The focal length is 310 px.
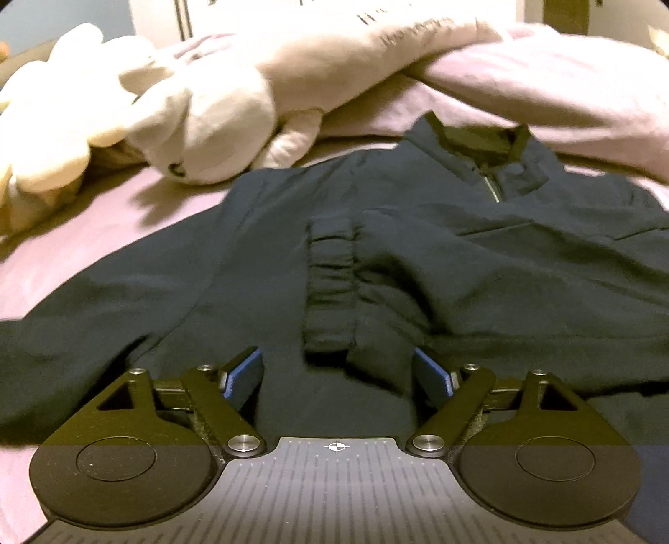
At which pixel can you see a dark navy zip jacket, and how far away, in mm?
(418, 251), 182 mm

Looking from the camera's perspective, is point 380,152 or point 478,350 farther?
point 380,152

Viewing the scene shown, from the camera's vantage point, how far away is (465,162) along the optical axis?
0.993ft

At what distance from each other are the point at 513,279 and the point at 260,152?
1.166 feet

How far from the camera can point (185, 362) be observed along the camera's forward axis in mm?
156

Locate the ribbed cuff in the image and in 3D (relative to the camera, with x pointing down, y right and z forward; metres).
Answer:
(330,285), at (0.006, -0.002, 0.170)

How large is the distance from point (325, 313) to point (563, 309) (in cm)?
14.4

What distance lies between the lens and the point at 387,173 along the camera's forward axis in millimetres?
277

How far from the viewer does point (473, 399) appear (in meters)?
0.078

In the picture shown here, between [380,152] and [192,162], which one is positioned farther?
[192,162]

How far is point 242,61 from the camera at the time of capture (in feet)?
1.071

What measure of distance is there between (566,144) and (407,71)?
263 millimetres

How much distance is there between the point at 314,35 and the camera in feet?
1.044

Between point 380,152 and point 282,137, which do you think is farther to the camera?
point 282,137

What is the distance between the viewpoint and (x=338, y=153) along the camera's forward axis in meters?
0.407

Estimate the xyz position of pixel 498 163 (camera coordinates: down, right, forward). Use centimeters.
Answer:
(-12.5, 18.4, 30.5)

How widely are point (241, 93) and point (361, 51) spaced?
0.547 ft

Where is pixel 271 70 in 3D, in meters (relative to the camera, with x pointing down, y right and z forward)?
(-0.259, -0.081, 0.333)

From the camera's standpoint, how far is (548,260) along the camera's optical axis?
0.186 metres

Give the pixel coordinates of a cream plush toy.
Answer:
(201, 126)
